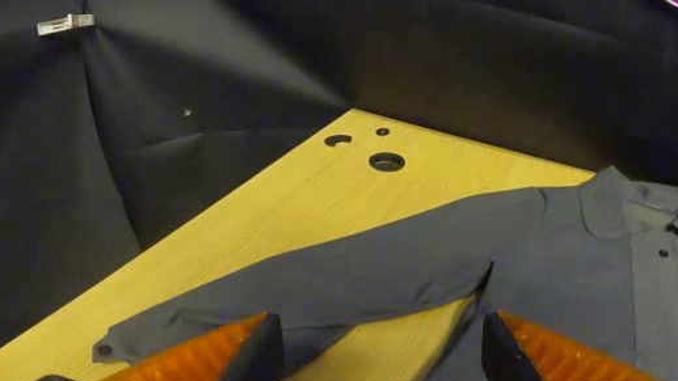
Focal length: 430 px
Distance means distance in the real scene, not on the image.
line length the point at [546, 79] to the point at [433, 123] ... 9.0 inches
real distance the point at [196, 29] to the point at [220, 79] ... 4.5 inches
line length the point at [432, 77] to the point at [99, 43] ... 22.7 inches
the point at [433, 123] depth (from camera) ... 26.7 inches
